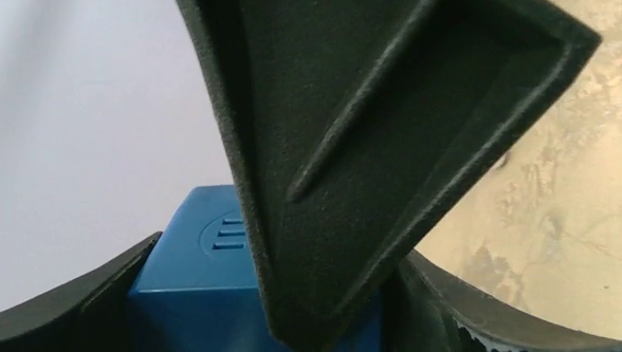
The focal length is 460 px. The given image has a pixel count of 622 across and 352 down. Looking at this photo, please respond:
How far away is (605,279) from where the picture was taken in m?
0.395

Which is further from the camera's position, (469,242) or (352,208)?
(469,242)

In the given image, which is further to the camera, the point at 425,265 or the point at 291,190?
the point at 425,265

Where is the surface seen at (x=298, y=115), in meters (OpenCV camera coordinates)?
(-0.002, -0.011, 0.080)

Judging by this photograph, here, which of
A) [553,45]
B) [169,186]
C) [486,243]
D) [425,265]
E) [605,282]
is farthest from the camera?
[169,186]

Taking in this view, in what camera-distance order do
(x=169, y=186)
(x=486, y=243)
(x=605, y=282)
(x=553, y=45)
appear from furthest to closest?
(x=169, y=186) > (x=486, y=243) > (x=605, y=282) > (x=553, y=45)

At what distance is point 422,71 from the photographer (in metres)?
0.075

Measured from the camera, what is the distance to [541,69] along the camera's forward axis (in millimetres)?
68

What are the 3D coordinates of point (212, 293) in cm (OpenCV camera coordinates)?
(-2.2, 2.6, 10.1)

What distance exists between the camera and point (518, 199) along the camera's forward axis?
0.499 m

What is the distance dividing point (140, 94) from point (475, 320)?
643mm

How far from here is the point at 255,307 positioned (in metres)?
0.101

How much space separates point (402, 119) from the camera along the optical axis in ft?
0.255

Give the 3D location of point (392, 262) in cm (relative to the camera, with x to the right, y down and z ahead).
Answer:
(1.5, 1.6, 8.6)

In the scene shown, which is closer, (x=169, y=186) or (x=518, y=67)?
(x=518, y=67)

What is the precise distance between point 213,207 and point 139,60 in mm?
588

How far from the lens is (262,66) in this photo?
7.9 cm

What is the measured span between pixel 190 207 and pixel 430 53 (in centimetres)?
8.9

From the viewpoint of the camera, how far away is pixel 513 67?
7.1cm

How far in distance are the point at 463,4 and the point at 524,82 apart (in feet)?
0.049

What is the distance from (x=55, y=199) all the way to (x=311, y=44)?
1.933 feet

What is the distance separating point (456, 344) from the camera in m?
0.084

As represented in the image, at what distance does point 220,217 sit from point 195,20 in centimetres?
6.9
